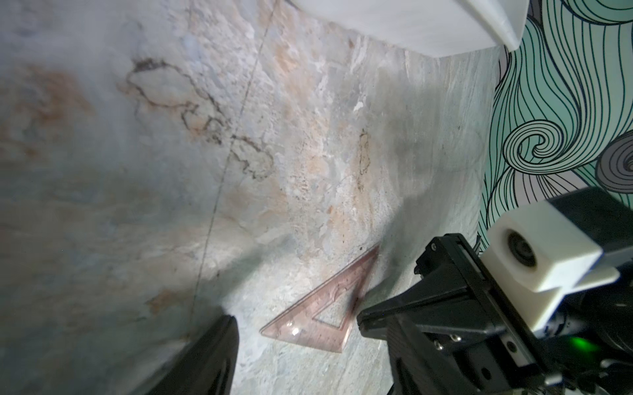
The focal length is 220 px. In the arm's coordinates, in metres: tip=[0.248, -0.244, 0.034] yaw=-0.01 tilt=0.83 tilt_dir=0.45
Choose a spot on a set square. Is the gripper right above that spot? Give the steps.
Set square: pixel (309, 331)
Spot straight below the gripper: (274, 300)
Gap right in the picture ≈ 0.026 m
Gap up in the picture ≈ -0.031 m
Picture right, in the arm's axes = (cos(yaw), sin(yaw)) = (cos(-0.01), sin(-0.01)) = (1.000, -0.010)
Picture up, in the arm's axes = (-sin(yaw), cos(yaw)) = (0.010, 1.000)
Move = gap right * picture right + gap up * picture up = 0.026 * (1.000, -0.010) + (-0.031) * (0.010, 1.000) = (0.026, -0.031) m
Target = tip + move = (0.248, -0.244) + (0.026, -0.031) = (0.274, -0.275) m
Distance to move = sqrt(0.026^2 + (-0.031)^2) = 0.040 m
Lined up (within 0.02 m)? 0.040 >= 0.02, so no
